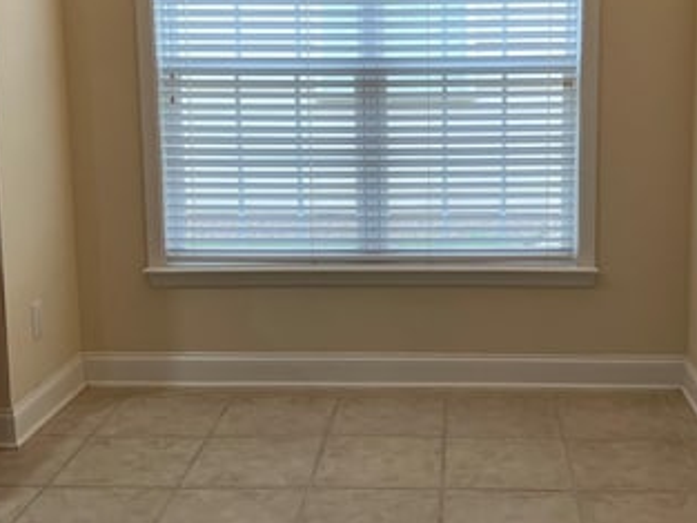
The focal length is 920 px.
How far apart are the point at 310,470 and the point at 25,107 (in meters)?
1.65

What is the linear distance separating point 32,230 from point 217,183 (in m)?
0.71

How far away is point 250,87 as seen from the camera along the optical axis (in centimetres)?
365

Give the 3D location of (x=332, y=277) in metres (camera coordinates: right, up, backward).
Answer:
(-0.06, -0.06, -3.77)

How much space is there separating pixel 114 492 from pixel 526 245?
5.77 feet

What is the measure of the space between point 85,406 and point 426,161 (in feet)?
5.43

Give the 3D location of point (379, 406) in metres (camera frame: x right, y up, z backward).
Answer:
(0.13, -0.56, -3.68)

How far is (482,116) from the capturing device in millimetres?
3578

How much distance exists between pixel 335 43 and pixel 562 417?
1.70m

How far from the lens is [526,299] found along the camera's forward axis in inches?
146

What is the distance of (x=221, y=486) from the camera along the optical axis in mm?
3120

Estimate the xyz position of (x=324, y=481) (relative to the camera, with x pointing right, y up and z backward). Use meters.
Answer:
(-0.07, -0.71, -3.11)

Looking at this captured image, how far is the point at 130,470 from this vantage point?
10.7 feet

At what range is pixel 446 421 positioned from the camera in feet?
11.5

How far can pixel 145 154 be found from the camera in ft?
12.3

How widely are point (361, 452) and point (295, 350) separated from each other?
0.71 m

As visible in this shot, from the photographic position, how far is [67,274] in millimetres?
3817

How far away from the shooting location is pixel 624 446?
325cm
